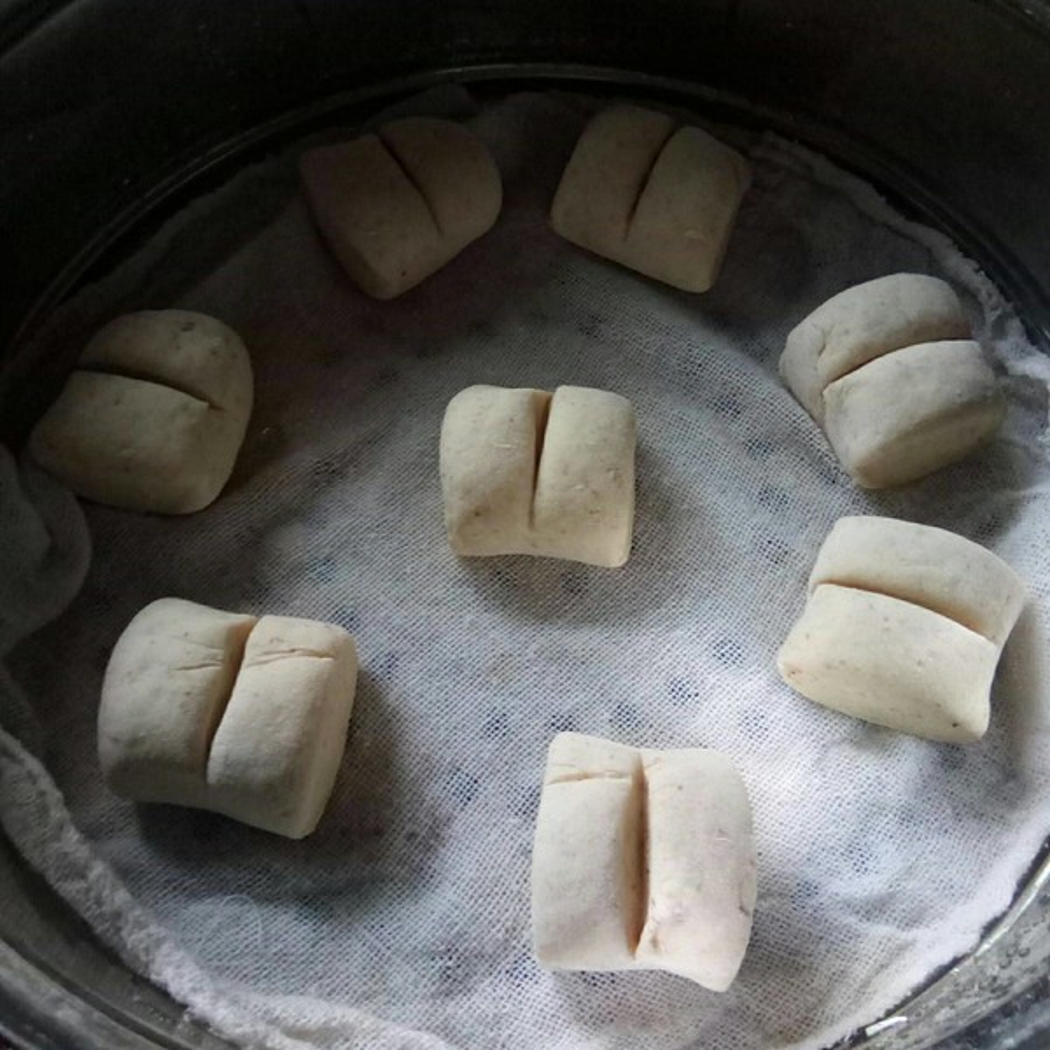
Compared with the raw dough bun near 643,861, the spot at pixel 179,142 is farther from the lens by 9 cm.
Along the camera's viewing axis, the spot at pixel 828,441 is 49 cm out.
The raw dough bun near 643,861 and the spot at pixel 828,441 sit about 12 cm from each other.
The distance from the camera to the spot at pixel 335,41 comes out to 52 cm.
